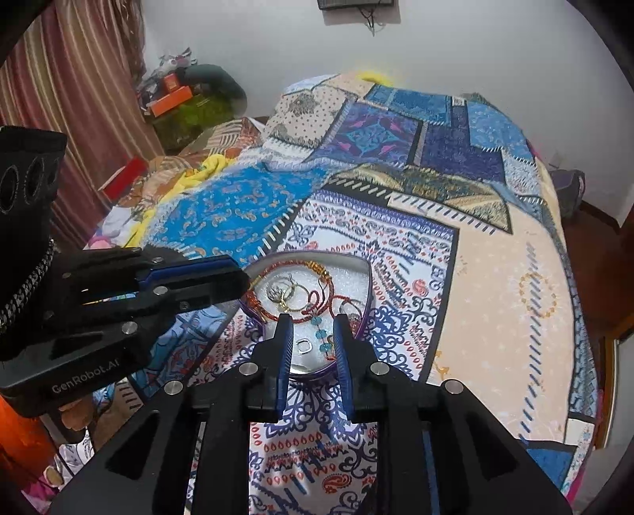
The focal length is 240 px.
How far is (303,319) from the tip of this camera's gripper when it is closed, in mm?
35

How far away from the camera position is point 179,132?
1.322 metres

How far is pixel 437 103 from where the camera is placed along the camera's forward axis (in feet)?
1.764

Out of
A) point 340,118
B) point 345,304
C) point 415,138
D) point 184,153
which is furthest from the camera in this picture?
point 184,153

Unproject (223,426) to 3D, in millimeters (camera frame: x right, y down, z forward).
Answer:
(-23, 45, 53)

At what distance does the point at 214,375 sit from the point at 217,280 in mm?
96

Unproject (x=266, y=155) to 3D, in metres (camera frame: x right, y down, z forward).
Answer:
(-0.091, -0.227, 0.479)

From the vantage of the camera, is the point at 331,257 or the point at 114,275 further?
the point at 331,257

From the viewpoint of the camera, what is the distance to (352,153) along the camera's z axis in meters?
0.446

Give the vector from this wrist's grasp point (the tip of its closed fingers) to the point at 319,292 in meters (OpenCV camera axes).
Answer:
(0.006, -0.015, 0.046)

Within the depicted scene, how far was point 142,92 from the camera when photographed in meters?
1.193

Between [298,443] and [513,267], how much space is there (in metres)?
0.252

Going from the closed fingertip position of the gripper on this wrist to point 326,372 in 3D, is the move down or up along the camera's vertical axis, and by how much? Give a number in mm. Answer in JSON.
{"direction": "down", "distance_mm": 32}

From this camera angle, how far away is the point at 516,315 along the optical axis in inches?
6.22

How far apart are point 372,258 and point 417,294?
0.054 m

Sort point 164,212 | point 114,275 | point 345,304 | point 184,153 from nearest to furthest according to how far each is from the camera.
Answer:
1. point 114,275
2. point 345,304
3. point 164,212
4. point 184,153

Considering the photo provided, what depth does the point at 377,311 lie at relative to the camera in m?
0.188

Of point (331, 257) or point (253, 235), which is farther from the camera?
point (253, 235)

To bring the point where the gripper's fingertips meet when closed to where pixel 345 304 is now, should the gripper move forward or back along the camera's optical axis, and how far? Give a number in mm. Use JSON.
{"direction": "forward", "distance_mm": 34}

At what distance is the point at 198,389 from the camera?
7.0 centimetres

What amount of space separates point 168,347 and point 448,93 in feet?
4.947

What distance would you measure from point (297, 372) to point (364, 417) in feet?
0.250

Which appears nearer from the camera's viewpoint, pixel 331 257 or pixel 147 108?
pixel 331 257

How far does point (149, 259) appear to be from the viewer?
122 mm

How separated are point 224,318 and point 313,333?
0.095 m

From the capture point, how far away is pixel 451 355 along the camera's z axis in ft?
0.500

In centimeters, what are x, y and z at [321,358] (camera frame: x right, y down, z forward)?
(0.7, 5.9, 14.3)
